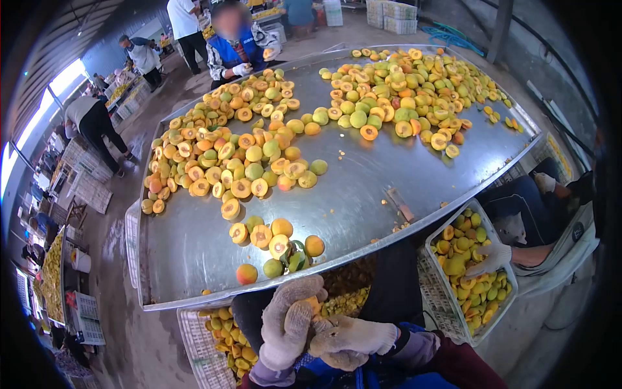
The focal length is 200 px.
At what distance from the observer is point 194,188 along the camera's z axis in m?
0.674

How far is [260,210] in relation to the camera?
63.3cm

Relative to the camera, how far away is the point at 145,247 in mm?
609

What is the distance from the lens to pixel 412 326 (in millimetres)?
356

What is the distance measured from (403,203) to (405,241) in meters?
0.113

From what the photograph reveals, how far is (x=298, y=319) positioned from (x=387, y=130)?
734 millimetres

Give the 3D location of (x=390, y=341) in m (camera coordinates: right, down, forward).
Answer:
(0.127, 0.219, 0.212)

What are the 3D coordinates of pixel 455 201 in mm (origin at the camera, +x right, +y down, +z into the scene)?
(459, 26, 477)

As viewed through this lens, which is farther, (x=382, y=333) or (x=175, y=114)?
(x=175, y=114)

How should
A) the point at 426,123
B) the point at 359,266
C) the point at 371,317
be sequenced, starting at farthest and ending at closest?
the point at 359,266, the point at 426,123, the point at 371,317

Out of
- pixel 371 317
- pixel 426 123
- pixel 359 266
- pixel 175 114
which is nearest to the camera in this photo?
pixel 371 317

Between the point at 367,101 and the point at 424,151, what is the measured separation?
30.0 cm

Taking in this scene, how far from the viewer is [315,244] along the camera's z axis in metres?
0.517

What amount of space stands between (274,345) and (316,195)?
1.538 ft

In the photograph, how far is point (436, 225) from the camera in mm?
599

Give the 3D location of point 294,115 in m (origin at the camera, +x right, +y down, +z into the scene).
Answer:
(-0.045, -0.344, 0.837)

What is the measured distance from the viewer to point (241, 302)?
43.3 centimetres

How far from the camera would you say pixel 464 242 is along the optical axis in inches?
23.18

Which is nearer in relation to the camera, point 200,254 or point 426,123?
point 200,254

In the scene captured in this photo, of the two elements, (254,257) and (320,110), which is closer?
(254,257)

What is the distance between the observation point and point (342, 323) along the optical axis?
0.235 m

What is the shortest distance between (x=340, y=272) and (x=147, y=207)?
2.927 ft

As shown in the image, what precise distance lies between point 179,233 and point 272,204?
38.9 centimetres
